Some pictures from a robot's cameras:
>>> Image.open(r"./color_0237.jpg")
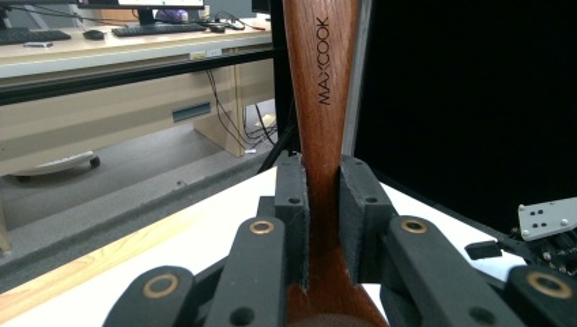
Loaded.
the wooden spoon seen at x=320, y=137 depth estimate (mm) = 89
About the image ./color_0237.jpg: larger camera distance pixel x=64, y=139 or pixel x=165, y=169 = pixel x=165, y=169
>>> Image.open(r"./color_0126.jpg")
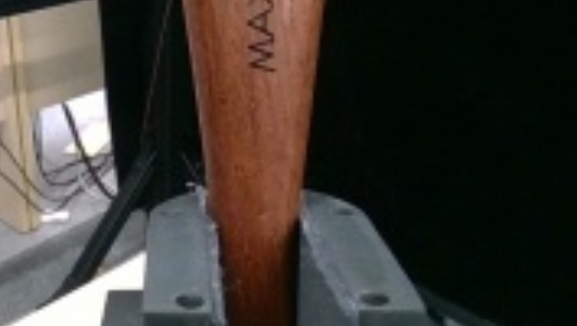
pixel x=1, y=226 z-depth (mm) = 1746
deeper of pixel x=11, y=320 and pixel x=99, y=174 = pixel x=99, y=174
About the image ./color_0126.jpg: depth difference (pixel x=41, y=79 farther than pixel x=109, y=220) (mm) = 275
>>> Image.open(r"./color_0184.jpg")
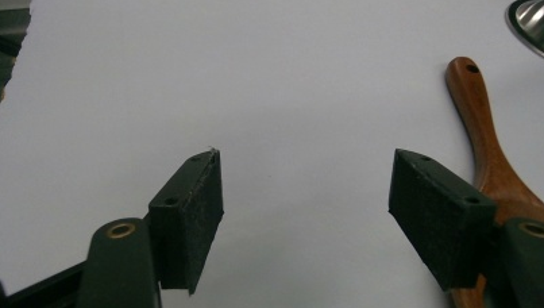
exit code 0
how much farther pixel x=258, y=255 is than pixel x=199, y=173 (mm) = 55
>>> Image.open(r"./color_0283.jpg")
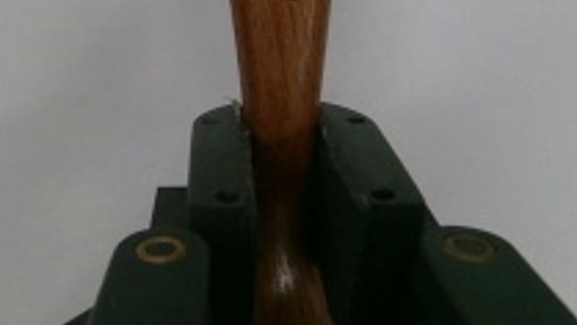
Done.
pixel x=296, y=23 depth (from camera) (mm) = 84
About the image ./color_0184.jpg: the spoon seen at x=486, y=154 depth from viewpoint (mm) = 169
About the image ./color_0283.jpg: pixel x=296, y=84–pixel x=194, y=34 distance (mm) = 66
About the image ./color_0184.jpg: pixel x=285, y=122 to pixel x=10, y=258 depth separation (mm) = 56
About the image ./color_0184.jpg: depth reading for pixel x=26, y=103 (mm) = 189
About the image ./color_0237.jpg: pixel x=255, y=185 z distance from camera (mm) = 624
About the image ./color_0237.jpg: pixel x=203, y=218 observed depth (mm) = 527
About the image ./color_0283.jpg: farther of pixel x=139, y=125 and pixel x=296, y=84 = pixel x=139, y=125
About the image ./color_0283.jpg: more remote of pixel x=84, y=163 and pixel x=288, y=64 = pixel x=84, y=163
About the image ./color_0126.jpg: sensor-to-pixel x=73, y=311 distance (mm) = 600
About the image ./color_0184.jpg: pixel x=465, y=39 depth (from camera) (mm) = 258
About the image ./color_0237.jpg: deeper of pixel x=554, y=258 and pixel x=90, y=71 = pixel x=90, y=71
